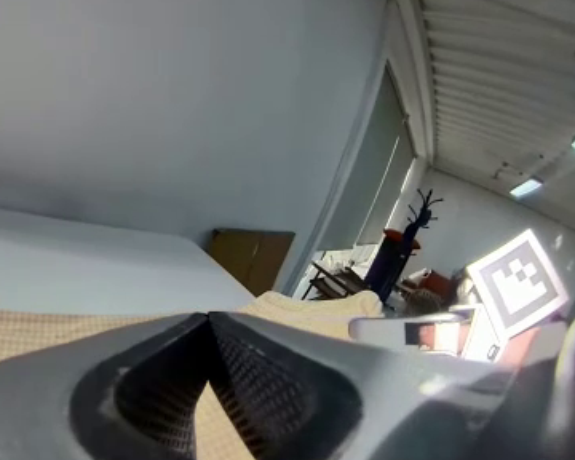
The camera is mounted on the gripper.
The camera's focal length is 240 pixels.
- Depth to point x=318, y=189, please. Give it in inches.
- approx. 51.9 inches
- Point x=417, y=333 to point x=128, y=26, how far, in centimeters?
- approx. 67.8 centimeters
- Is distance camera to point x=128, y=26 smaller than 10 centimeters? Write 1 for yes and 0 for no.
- 0
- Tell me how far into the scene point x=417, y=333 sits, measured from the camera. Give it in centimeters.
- approx. 20.1 centimeters
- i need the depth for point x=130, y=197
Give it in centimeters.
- approx. 50.4 centimeters
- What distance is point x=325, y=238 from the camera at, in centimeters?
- approx. 223.2 centimeters
